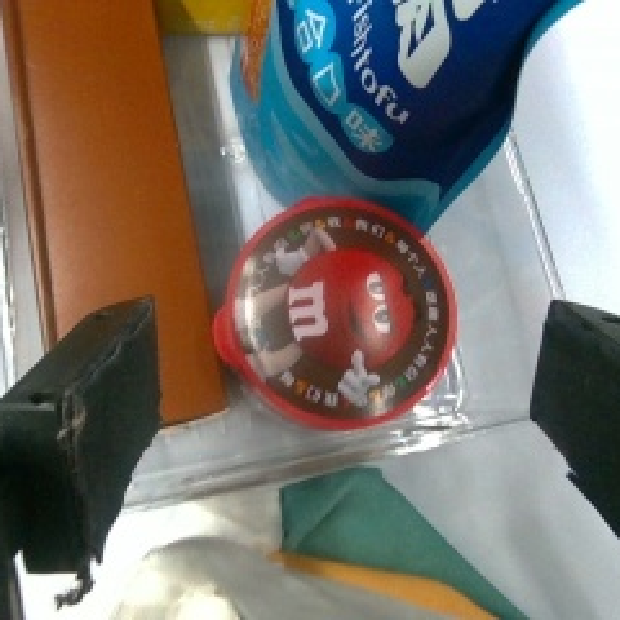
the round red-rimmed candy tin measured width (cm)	5.9
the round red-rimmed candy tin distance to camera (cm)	14.3
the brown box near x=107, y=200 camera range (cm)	16.9
